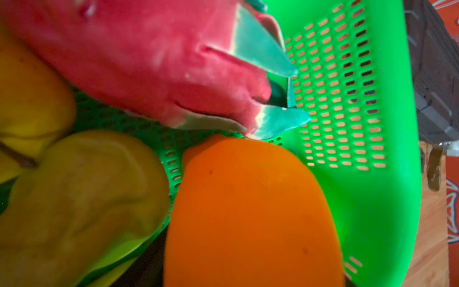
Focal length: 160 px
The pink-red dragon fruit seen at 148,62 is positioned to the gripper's left.
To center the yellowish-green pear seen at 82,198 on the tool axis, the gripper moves 6.1 centimeters to the left and 3.7 centimeters up.
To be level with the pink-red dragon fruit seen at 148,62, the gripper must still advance 0.8 centimeters.
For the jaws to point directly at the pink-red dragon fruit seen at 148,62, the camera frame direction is up.
